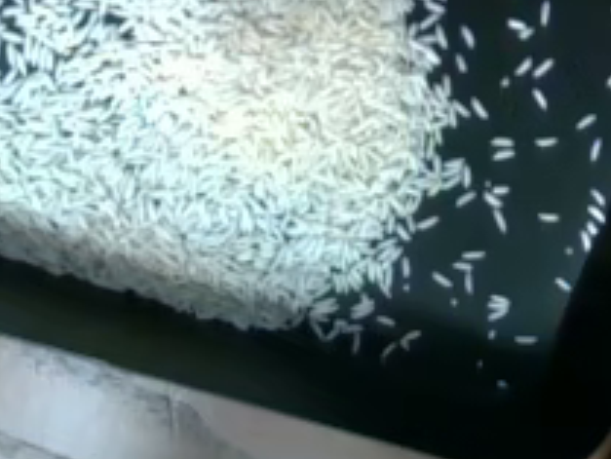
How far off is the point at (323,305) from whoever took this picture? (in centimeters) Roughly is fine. 29 centimeters
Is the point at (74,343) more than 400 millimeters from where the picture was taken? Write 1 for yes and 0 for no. 0
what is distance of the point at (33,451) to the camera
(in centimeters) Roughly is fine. 29 centimeters
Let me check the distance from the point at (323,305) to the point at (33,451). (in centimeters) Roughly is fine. 10 centimeters
